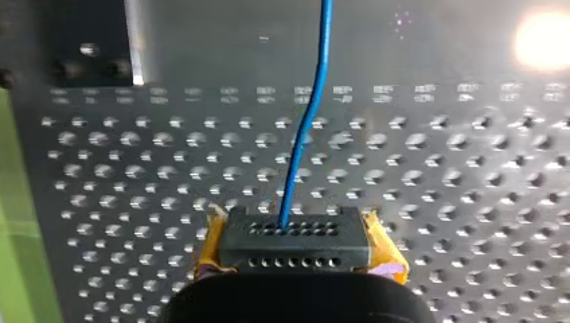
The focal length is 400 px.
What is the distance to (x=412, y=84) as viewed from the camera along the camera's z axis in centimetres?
20.1

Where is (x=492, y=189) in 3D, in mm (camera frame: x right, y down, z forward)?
(108, 8, 213)

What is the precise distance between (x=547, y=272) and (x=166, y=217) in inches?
8.73

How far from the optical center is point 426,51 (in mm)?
195

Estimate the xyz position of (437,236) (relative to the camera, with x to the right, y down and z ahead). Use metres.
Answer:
(0.084, 0.035, 0.227)

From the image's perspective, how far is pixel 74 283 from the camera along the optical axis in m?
0.278

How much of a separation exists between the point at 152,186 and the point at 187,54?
0.270 feet

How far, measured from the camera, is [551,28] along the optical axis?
0.603 ft

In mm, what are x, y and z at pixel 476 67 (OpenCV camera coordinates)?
(91, -50, 194)

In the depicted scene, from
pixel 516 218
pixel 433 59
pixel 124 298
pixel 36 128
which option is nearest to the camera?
pixel 433 59

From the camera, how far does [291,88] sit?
21.0 cm

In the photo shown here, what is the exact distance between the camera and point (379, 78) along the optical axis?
202mm

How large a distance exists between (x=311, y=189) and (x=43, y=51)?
166 mm

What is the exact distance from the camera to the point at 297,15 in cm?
19.8

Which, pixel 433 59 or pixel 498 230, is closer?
pixel 433 59

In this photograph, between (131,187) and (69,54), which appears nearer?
(69,54)

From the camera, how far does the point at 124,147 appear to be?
0.776ft

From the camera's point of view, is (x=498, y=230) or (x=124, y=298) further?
(x=124, y=298)

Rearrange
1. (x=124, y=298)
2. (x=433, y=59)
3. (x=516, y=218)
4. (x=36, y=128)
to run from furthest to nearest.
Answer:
(x=124, y=298)
(x=36, y=128)
(x=516, y=218)
(x=433, y=59)

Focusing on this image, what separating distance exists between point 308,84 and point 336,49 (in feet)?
0.072

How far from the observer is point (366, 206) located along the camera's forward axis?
0.227 meters

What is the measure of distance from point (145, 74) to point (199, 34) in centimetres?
3.8

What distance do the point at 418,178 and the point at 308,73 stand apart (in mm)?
81
